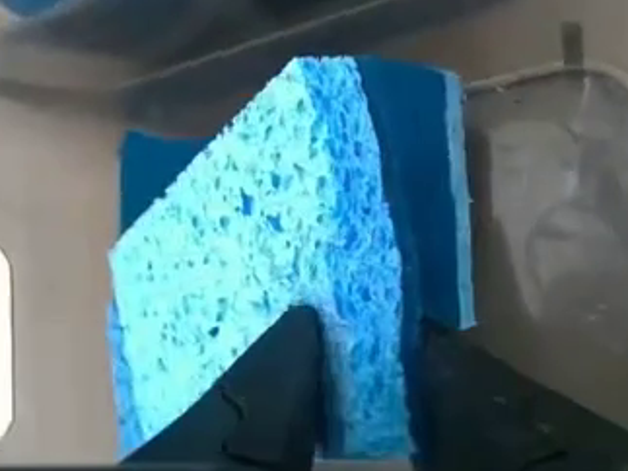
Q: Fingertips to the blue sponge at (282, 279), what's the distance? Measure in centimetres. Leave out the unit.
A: 1.4
